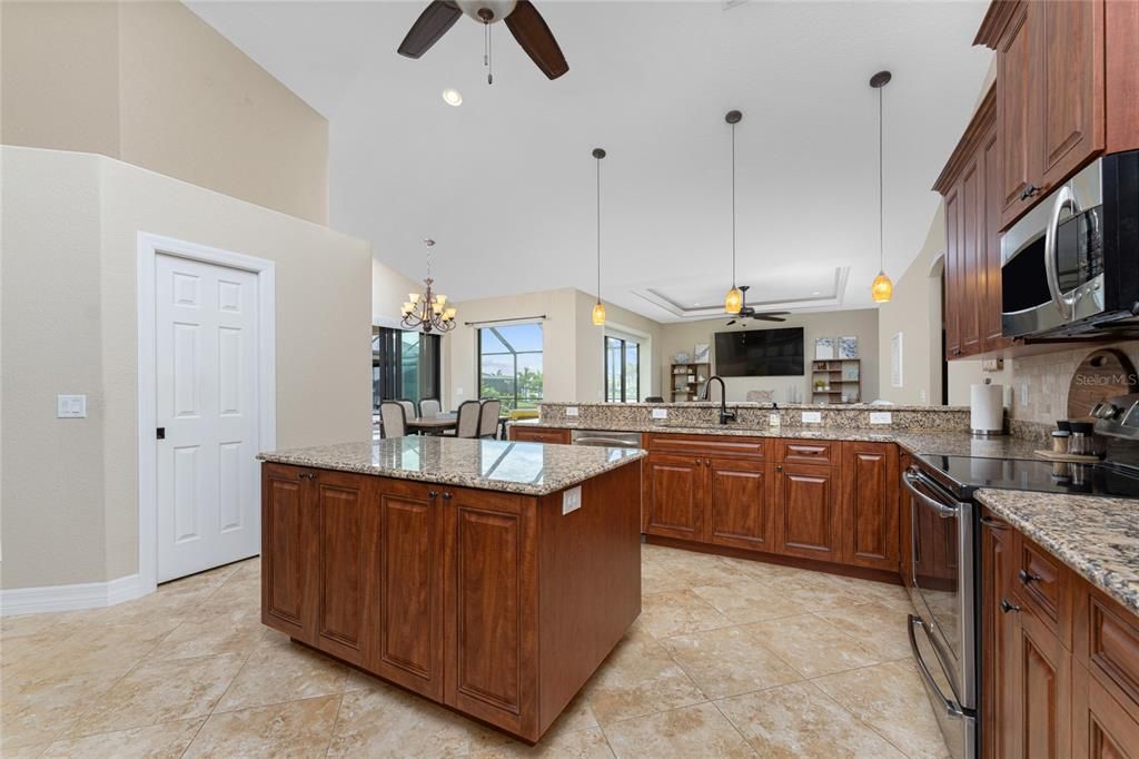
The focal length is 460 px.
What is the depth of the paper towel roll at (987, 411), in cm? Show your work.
Opposite edges: (986, 381), (986, 435)
True size: about 29.1 cm
Apparent size = 435 - 381 = 54 px
Distance = focal length * true size / apparent size = 460 * 29.1 / 54 = 247.9 cm
